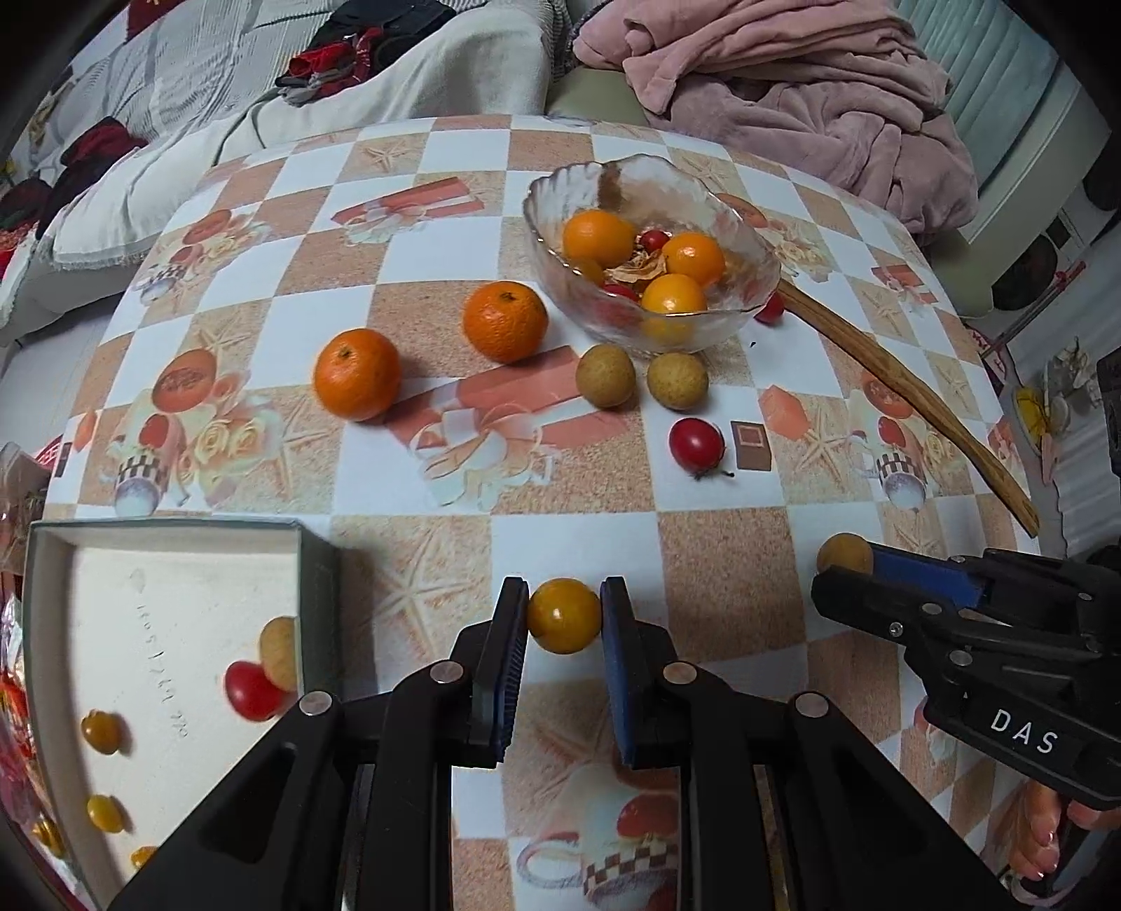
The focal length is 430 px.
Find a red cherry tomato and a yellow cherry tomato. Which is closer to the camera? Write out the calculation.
Red cherry tomato: at (696, 442), depth: about 16.7 cm
Yellow cherry tomato: at (565, 615), depth: about 11.2 cm
Depths: 11.2 < 16.7
Closer: yellow cherry tomato
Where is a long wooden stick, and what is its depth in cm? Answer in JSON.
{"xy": [904, 393], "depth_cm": 22.0}
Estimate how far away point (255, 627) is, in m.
0.131
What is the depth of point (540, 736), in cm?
13.6
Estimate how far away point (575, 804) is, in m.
0.127
